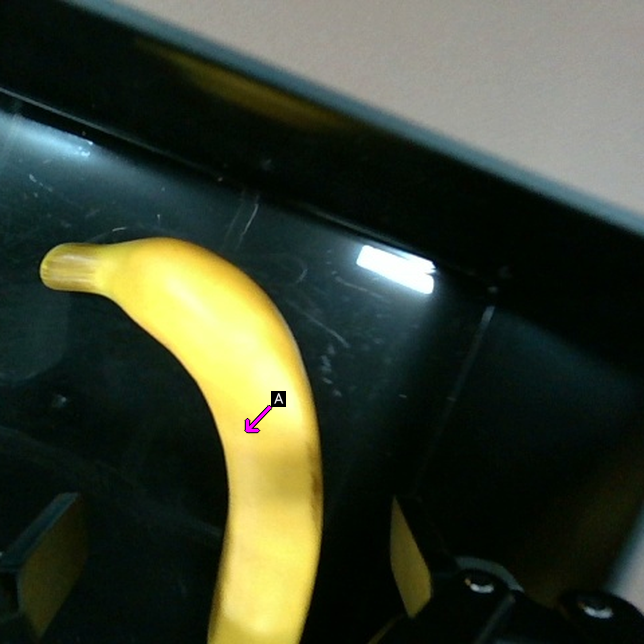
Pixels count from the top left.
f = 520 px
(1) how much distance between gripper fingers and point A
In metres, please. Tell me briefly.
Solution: approx 0.030 metres
